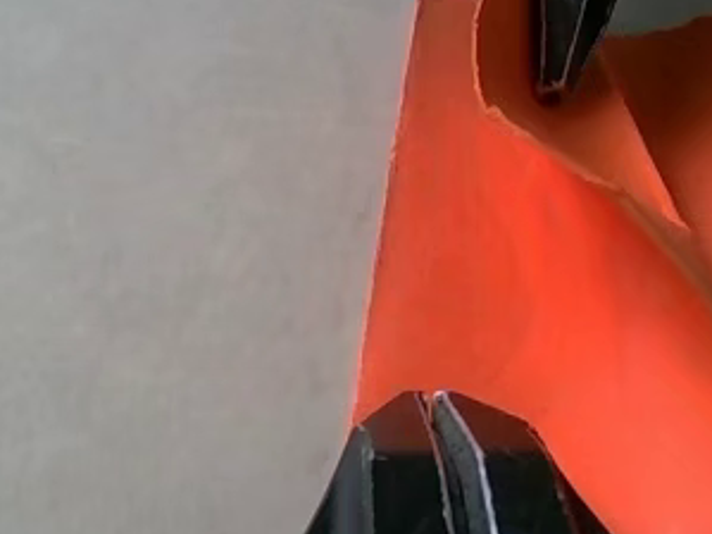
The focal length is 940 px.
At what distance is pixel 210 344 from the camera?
11.2 centimetres

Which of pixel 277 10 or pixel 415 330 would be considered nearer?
pixel 415 330

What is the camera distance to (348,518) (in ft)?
0.237

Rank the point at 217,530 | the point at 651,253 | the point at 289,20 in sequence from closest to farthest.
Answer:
the point at 217,530 < the point at 651,253 < the point at 289,20

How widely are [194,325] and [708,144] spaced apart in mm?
81

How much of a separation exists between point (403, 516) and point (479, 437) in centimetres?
1.3

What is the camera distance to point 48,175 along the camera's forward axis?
12.4cm

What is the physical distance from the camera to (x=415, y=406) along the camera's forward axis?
9.8 cm

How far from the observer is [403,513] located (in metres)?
0.069

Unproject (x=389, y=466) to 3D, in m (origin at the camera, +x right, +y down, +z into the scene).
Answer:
(0.003, 0.016, 0.076)

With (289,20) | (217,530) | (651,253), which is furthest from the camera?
(289,20)

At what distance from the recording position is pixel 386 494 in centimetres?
7.2

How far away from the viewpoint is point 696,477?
0.319ft

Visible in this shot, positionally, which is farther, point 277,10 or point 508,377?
point 277,10

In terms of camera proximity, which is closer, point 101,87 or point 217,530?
point 217,530

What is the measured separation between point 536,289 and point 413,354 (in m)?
0.020

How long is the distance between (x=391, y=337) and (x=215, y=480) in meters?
0.029

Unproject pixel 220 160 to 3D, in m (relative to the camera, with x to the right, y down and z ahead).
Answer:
(-0.019, -0.014, 0.131)

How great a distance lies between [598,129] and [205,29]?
0.200 ft

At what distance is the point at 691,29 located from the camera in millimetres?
154

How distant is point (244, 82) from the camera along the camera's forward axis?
5.56 inches

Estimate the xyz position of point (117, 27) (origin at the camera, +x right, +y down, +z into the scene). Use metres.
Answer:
(-0.036, -0.036, 0.145)
